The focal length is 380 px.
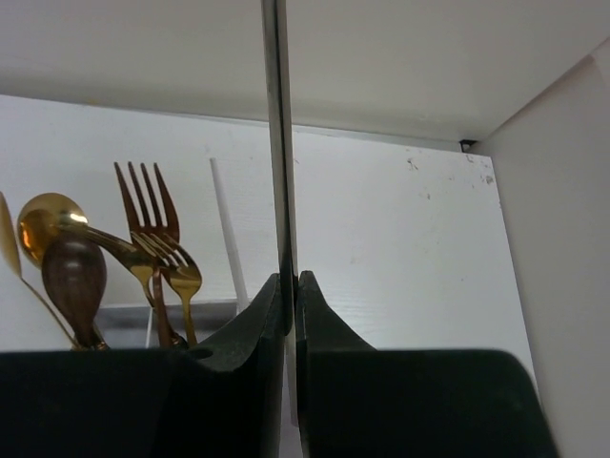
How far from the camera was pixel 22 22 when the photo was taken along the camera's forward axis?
280 mm

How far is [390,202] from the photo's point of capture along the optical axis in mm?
395

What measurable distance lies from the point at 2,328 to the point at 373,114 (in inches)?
15.07

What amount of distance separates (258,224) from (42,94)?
0.239 m

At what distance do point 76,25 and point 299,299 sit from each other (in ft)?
0.990

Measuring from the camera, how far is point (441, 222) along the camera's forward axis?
403 mm

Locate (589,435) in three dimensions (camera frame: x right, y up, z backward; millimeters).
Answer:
(247, -178, -326)

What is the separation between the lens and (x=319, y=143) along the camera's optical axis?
39.7cm

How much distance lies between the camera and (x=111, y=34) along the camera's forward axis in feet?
0.964

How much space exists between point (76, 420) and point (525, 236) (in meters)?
0.447

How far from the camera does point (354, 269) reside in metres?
0.360

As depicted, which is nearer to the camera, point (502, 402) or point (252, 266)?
point (502, 402)

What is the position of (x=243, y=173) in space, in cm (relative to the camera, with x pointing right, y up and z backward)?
(-6.1, 5.7, -36.6)

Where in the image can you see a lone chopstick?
(276, 135)

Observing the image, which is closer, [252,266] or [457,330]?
[252,266]

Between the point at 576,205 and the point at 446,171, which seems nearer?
the point at 576,205

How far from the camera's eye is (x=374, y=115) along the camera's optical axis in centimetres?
41.1

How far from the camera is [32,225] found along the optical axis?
209 millimetres
